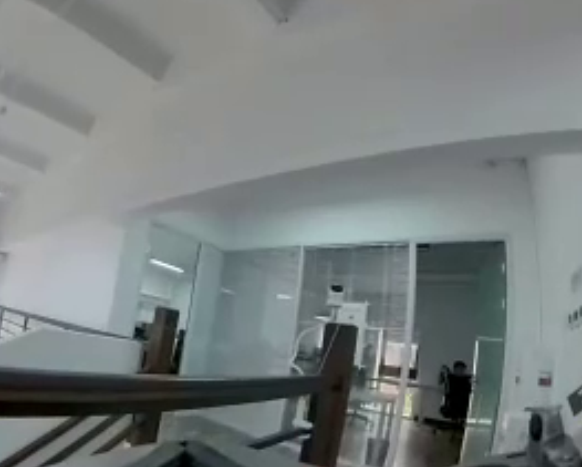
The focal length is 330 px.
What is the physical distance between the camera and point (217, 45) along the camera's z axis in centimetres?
315.4

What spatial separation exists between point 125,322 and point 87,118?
294.0 cm

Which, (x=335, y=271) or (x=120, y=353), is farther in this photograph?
(x=335, y=271)

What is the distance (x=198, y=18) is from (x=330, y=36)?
4.351ft

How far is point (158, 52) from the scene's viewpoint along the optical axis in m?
3.225

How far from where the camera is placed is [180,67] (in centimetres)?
331.3

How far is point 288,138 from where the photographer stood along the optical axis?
226.5 centimetres

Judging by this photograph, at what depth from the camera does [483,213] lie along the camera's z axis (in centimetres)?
346.5

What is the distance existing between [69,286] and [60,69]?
2755mm

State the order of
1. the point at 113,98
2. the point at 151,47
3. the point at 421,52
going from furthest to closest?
1. the point at 113,98
2. the point at 151,47
3. the point at 421,52

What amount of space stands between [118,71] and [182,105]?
3.533 ft

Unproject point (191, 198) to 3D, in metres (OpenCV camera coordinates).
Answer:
(-0.815, -0.313, 2.728)

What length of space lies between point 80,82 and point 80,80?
0.127 feet

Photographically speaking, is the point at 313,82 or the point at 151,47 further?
the point at 151,47

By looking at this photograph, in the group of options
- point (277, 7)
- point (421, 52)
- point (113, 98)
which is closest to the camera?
point (421, 52)

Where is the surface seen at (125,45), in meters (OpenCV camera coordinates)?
(-1.547, -1.997, 2.962)

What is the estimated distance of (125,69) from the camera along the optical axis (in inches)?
130.39

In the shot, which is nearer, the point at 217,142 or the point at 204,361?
the point at 217,142

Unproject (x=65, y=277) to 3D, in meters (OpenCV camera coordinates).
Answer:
(-2.970, 0.536, 3.735)

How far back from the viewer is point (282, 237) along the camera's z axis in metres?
4.454

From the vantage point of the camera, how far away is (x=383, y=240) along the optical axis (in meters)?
3.857

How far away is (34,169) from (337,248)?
16.226 ft

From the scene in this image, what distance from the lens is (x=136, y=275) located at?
3452mm
